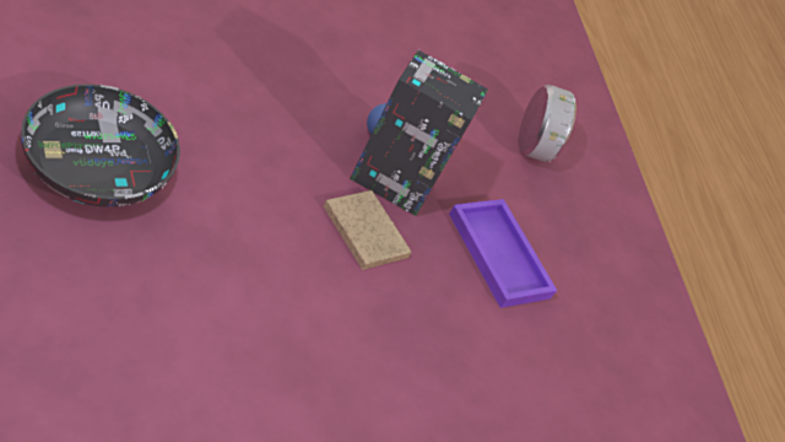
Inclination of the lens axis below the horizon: 44°
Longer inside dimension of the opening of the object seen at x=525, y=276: 11.0 centimetres
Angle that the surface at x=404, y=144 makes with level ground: 90°
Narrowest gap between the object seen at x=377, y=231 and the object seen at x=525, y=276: 7.5 centimetres
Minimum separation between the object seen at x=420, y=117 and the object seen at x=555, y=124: 12.4 centimetres
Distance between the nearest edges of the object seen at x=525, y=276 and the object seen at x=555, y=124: 8.0 centimetres
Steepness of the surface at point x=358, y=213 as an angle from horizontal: 0°
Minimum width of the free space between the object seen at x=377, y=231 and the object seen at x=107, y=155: 15.4 centimetres
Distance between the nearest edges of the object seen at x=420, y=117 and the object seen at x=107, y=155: 18.7 centimetres
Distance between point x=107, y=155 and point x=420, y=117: 29.8 centimetres
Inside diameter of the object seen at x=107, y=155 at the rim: 13.7 centimetres
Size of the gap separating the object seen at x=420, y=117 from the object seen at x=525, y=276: 3.0 centimetres
